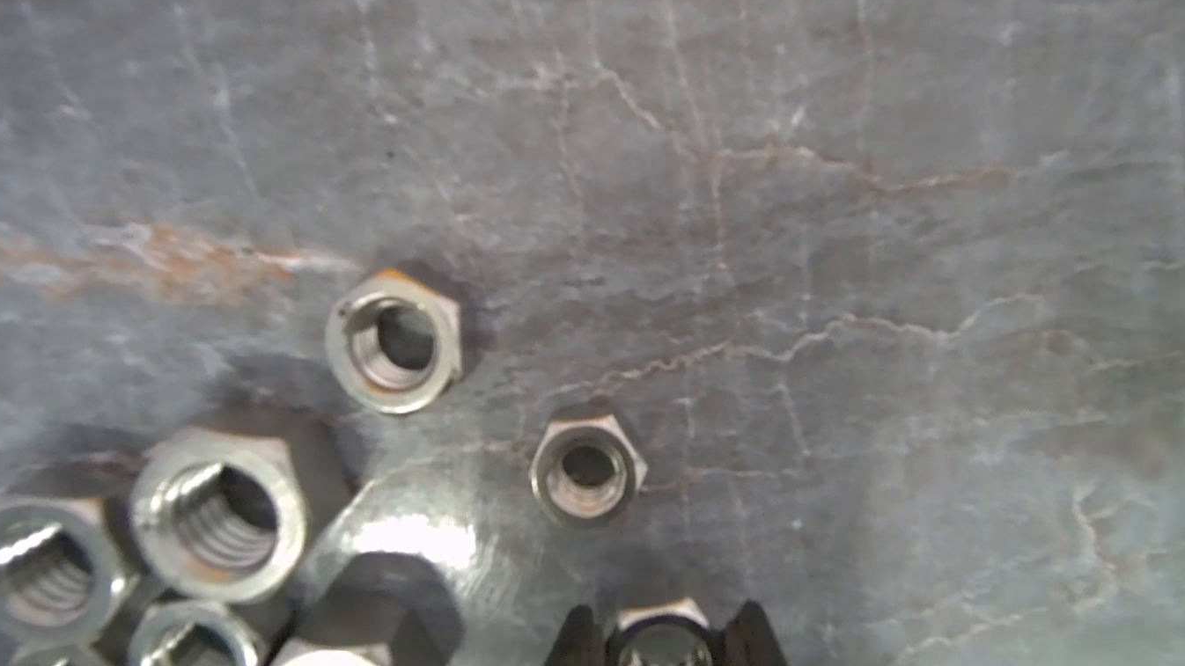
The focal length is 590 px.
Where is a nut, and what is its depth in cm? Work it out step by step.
Pixel: (396, 324)
Endpoints: (330, 312), (458, 376)
Apparent span = sqrt((458 - 330)**2 + (376 - 312)**2) = 143 px
Physical span ~ 2.0 cm
Distance = focal length * physical span / apparent span = 590 * 2.0 / 143 = 8.3 cm
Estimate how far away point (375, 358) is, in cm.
8.8
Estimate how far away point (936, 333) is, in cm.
9.5
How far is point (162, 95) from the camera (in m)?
0.083
